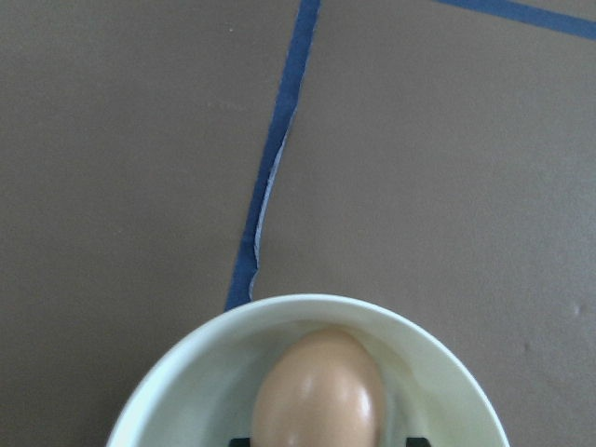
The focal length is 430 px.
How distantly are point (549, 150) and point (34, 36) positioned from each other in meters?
0.243

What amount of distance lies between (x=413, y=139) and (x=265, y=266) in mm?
89

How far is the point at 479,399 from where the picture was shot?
0.150 meters

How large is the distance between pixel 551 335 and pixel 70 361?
0.659 ft

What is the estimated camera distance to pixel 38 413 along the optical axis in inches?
6.66

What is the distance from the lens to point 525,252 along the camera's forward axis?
191 millimetres

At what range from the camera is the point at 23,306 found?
0.176 metres

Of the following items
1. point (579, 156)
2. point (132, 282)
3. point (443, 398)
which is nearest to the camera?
point (443, 398)

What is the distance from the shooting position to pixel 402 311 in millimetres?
184

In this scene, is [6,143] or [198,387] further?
[6,143]

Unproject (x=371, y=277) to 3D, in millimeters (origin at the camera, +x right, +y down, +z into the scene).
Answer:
(31, 23, 185)

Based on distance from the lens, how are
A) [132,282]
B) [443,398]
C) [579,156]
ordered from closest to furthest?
[443,398]
[132,282]
[579,156]

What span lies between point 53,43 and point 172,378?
0.523ft

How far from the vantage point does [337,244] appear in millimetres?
187

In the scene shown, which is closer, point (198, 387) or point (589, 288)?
point (198, 387)

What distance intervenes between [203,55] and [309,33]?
0.051 metres

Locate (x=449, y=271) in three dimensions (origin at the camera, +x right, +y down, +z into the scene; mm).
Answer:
(66, 20, 188)

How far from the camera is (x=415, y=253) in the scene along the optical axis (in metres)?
0.188

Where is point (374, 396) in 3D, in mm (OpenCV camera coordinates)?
(27, 60, 152)

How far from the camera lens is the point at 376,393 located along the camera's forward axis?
0.154m

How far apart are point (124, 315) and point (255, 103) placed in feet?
0.353

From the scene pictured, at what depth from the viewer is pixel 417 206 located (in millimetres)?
192
